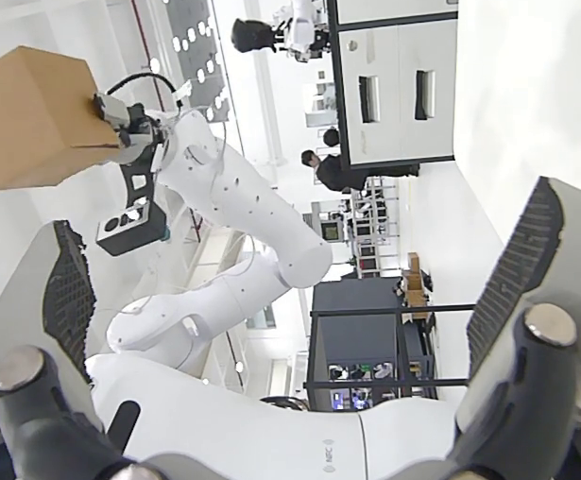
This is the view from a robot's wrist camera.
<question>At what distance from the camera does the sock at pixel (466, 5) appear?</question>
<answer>This photo doesn't show any sock.</answer>
